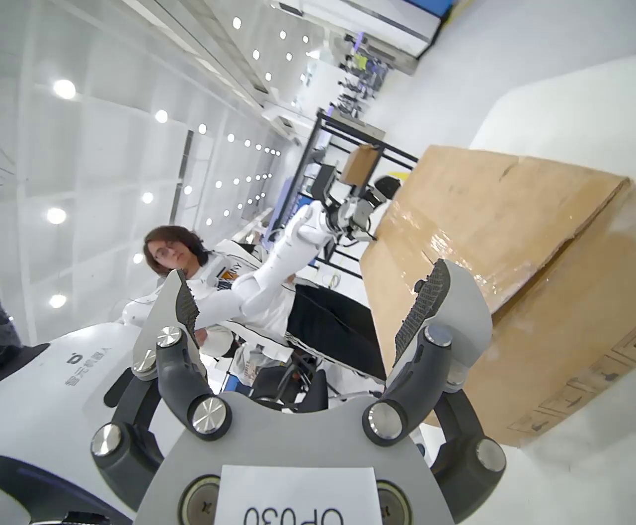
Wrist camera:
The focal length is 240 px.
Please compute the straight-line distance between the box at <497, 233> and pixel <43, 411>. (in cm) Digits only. 54
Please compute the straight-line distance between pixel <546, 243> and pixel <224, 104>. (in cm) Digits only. 477
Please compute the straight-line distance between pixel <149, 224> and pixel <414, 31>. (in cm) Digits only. 485
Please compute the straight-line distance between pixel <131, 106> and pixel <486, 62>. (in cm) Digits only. 356
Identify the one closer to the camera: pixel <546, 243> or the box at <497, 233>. pixel <546, 243>
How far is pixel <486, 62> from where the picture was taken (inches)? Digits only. 74
